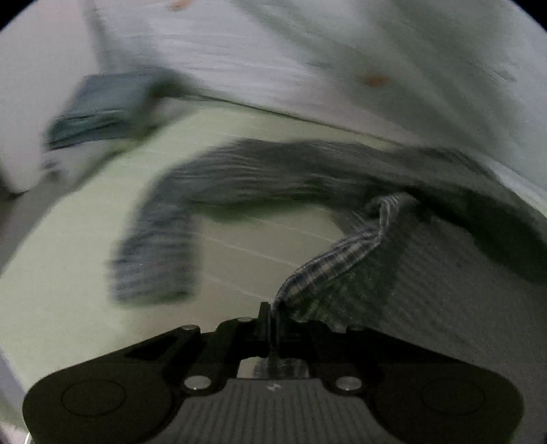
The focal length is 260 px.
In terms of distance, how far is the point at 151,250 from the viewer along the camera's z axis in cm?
21.5

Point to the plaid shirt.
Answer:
(341, 253)

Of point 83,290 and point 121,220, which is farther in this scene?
point 121,220

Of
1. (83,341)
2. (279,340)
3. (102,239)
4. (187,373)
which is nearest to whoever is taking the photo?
(187,373)

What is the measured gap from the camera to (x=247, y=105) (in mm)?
375

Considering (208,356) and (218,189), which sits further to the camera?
(218,189)

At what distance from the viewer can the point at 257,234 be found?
23.1 centimetres

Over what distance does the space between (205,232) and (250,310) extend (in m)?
0.09

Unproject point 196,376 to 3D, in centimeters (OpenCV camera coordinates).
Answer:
(-2.2, 3.8, 5.9)

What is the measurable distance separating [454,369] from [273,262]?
6.76 inches

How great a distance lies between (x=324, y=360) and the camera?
2.65 inches

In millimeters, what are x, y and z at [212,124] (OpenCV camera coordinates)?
(-95, -165, 337)

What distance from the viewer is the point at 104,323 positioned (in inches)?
6.83

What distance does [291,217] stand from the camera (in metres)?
0.24

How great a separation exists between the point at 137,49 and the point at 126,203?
39.2 cm

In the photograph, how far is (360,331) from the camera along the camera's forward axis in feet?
0.29

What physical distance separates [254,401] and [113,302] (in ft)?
0.64

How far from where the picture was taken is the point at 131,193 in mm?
257
